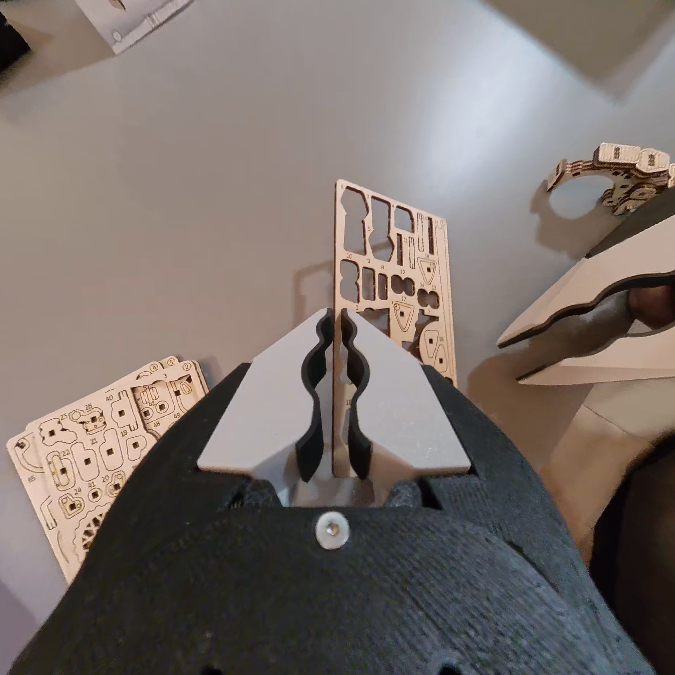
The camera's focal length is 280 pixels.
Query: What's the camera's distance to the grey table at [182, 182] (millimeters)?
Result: 201 mm.
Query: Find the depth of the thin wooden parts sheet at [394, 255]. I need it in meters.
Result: 0.181 m.
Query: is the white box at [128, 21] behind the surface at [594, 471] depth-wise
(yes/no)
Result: No.
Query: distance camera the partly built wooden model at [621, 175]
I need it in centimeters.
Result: 19.6 cm.
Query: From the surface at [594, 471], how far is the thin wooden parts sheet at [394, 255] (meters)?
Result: 0.262 m.
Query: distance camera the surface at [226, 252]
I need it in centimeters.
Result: 19.5 cm.
